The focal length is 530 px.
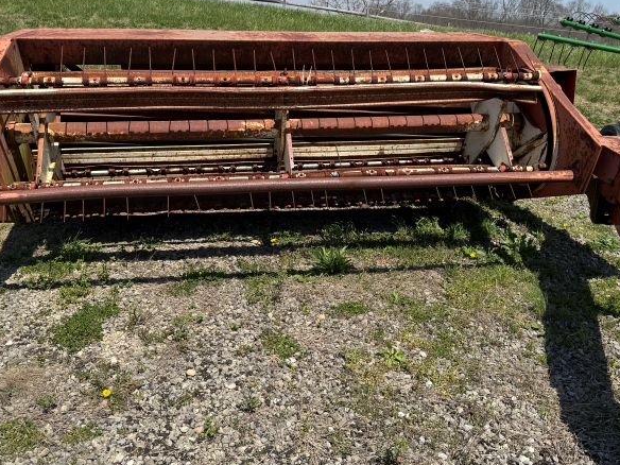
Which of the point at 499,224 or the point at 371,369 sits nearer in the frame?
the point at 371,369

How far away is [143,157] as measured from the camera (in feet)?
15.5

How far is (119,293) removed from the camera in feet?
13.1

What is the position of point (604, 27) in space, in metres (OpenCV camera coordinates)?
(4.87, -3.40, 8.49)

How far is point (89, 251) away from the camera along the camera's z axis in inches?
175

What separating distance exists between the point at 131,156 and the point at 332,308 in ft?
7.58

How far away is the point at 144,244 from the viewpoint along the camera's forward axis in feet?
15.2

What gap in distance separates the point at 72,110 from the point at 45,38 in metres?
0.87

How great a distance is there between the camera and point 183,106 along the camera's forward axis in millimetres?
4014

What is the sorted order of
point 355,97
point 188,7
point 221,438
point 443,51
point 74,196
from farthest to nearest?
point 188,7 → point 443,51 → point 355,97 → point 74,196 → point 221,438

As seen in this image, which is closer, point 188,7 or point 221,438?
point 221,438

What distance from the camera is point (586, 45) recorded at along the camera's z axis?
7.62 meters

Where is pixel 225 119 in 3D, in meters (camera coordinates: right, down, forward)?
(-0.78, -1.05, 4.86)

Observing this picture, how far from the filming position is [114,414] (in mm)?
2986

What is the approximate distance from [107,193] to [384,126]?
245cm

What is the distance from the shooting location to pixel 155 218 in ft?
16.7

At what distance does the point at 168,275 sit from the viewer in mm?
4236

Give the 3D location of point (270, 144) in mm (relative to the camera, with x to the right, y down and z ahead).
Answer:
(-367, -809, 4832)

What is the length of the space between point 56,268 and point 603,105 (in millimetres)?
10050

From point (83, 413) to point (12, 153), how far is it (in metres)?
2.32

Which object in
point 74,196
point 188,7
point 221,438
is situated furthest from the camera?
point 188,7

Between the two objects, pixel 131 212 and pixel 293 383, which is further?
pixel 131 212

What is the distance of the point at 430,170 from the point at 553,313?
1.44m
